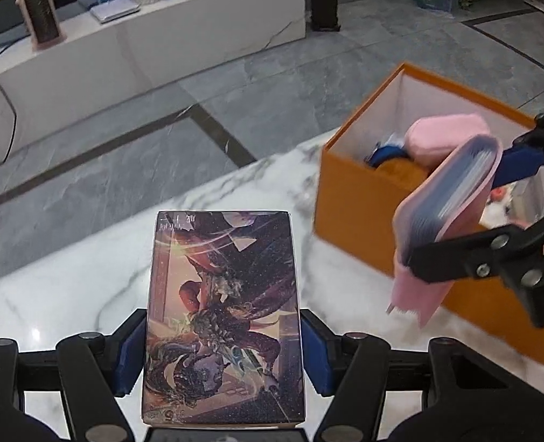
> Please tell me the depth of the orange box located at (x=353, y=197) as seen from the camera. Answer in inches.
13.9 inches.
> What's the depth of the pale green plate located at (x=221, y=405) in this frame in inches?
Not in the image.
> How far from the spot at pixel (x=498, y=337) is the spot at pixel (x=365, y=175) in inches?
8.3 inches.
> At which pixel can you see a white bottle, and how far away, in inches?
No white bottle in this image.
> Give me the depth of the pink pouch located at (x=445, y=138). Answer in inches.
14.7 inches.
